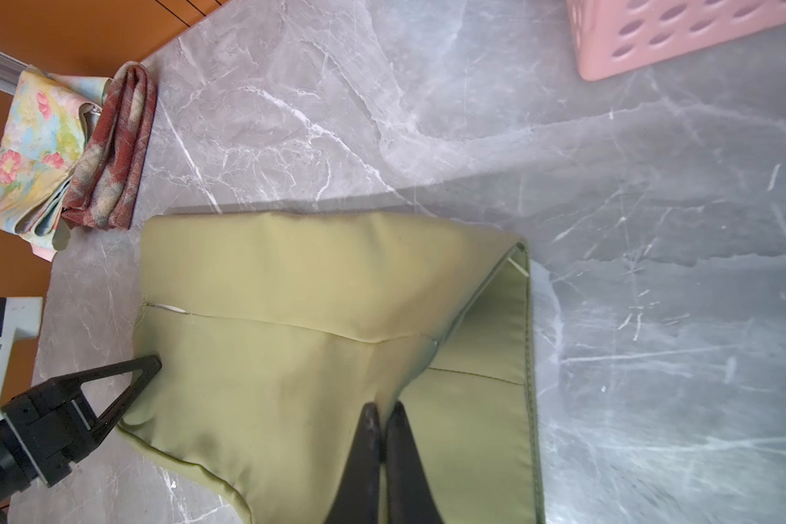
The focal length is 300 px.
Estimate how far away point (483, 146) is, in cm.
20.1
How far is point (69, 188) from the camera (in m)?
0.377
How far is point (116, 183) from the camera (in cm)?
39.2
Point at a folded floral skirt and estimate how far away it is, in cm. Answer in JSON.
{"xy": [31, 146], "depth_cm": 42.8}
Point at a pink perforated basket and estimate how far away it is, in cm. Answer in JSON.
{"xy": [663, 39], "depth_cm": 14.6}
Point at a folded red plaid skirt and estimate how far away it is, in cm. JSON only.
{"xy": [117, 155], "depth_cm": 39.8}
